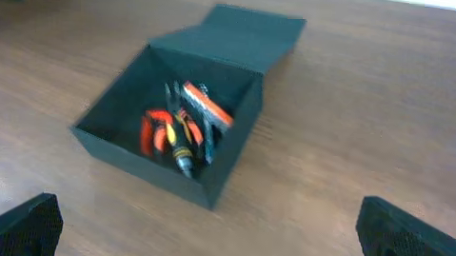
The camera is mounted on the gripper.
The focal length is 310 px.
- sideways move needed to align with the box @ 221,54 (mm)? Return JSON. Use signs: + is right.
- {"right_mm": 16}
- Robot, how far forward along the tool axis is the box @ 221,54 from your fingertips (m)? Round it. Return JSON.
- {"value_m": 0.38}
